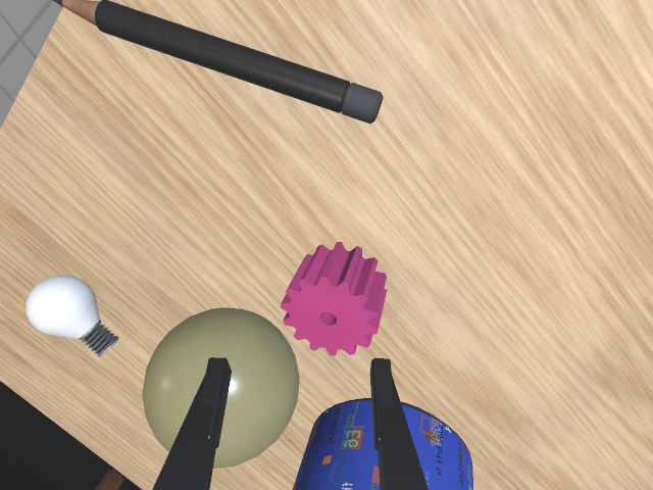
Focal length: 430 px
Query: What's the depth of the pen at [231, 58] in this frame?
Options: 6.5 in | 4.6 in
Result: 4.6 in
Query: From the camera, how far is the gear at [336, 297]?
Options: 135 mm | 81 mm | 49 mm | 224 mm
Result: 135 mm
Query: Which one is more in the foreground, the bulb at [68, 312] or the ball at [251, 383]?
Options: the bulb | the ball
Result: the ball
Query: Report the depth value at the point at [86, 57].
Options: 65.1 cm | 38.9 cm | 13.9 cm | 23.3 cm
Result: 13.9 cm
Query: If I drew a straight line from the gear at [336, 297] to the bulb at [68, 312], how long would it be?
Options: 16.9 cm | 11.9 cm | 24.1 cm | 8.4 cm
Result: 11.9 cm
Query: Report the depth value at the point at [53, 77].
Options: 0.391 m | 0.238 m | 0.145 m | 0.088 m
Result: 0.145 m
